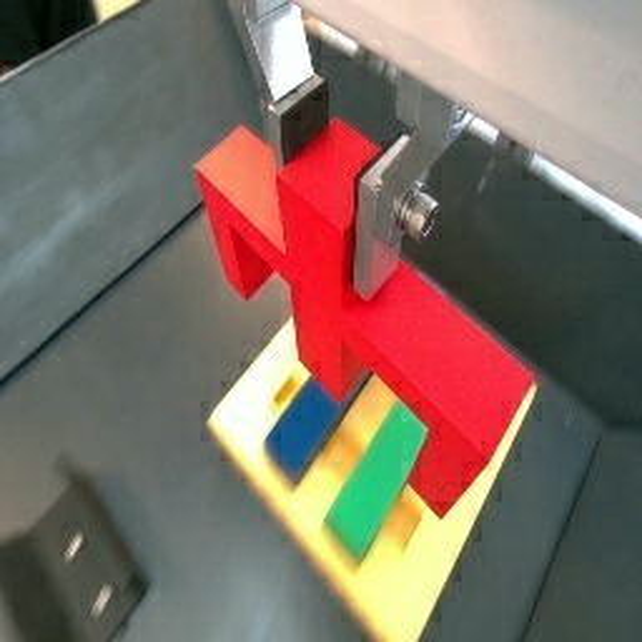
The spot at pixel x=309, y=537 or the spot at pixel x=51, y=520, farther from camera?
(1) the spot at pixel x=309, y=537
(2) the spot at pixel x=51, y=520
2
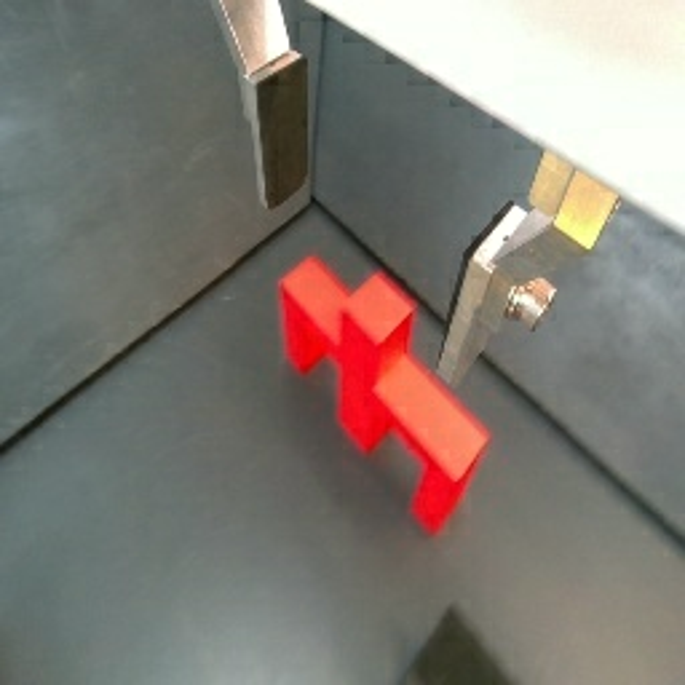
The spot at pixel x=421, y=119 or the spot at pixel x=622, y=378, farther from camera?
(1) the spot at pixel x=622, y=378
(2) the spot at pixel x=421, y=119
2
